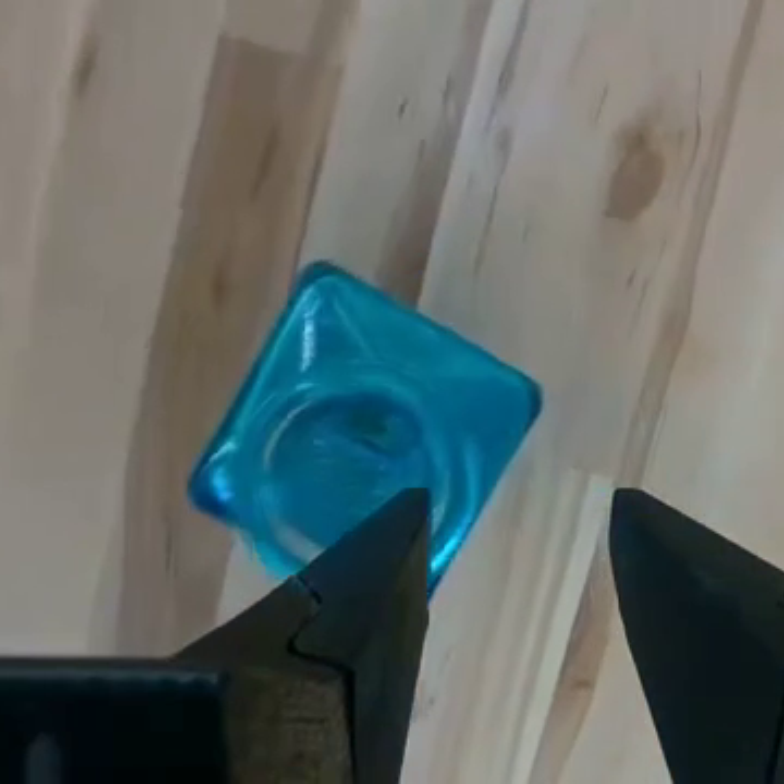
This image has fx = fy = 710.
The blue vase located at <382, 410>: nearer than 3 cm to the end effector's fingertips? Write 1 for yes and 0 for no.
0
